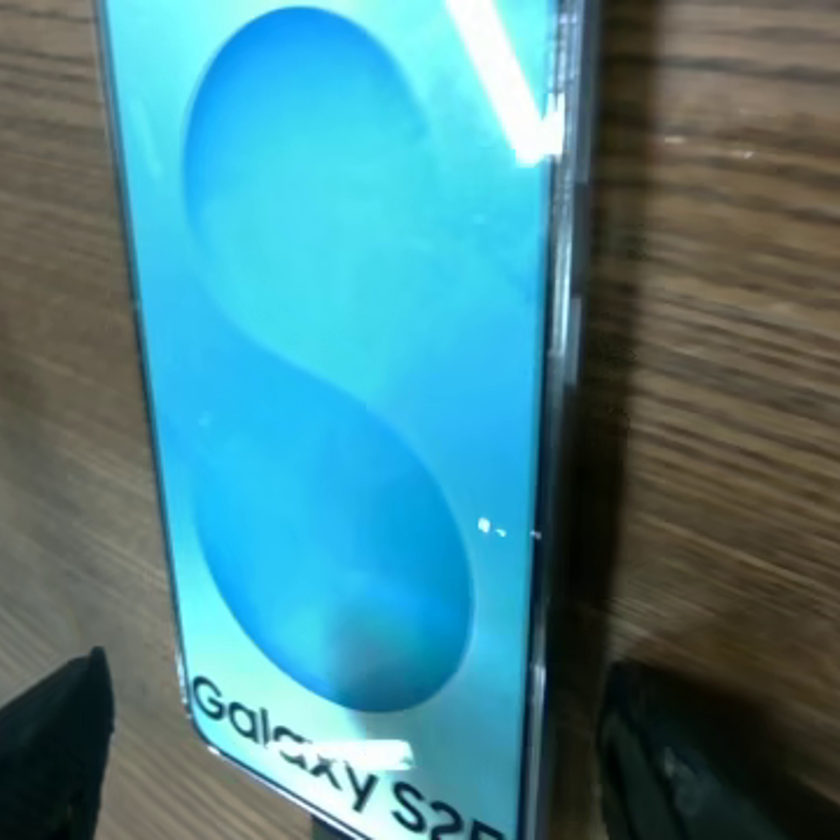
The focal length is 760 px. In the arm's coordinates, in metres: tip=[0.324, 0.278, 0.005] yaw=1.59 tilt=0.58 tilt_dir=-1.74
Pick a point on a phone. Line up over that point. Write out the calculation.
Phone: pixel (353, 131)
Going straight down, the gripper lands at: (400, 652)
Error right in the image ~ -0.007 m
Error up in the image ~ 0.067 m
Image right, in the arm's axes = (cos(yaw), sin(yaw)) = (cos(1.59), sin(1.59)) = (-0.019, 1.000)
Image up, in the arm's axes = (-sin(yaw), cos(yaw)) = (-1.000, -0.019)
Move = error right * image right + error up * image up = -0.007 * (-0.019, 1.000) + 0.067 * (-1.000, -0.019) = (-0.067, -0.008) m
Target = tip + move = (0.324, 0.278) + (-0.067, -0.008) = (0.257, 0.270) m
Length of the move = sqrt((-0.067)**2 + (-0.008)**2) = 0.067 m
Lined up to begin with (within 0.02 m)? 0.067 >= 0.02, so no
